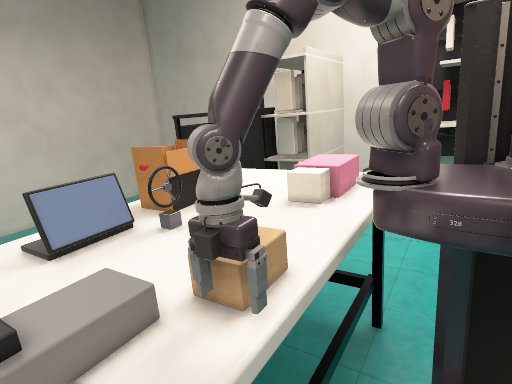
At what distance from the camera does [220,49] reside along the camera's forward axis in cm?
424.0

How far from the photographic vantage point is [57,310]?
18.59 inches

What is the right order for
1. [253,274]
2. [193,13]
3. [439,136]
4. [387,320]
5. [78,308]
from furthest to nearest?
[193,13] > [439,136] > [387,320] > [78,308] > [253,274]

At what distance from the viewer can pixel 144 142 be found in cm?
499.3

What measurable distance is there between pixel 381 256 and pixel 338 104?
194.1 cm

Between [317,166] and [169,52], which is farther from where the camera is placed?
[169,52]

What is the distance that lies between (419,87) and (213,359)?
1.612 feet

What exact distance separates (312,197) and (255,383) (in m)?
0.846

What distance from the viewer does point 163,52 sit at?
4788mm

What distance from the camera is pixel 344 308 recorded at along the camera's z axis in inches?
70.39

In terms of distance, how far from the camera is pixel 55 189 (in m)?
0.856

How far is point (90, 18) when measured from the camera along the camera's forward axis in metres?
4.162

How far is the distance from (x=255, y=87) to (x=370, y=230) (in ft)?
8.781

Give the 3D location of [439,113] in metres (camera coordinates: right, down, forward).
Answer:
(0.278, -0.119, 0.482)

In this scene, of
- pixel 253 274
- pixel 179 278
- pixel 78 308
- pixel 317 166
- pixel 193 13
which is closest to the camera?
pixel 253 274

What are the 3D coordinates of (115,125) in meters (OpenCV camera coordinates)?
(-2.010, -0.951, 4.560)

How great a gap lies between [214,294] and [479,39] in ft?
2.155

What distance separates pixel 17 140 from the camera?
3571 mm

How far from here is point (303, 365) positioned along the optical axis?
1.418m

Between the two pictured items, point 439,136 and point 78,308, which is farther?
point 439,136

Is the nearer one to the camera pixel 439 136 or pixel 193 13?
pixel 439 136

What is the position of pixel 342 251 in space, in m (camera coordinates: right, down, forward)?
(0.210, 0.145, 0.775)

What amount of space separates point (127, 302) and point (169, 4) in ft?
16.448
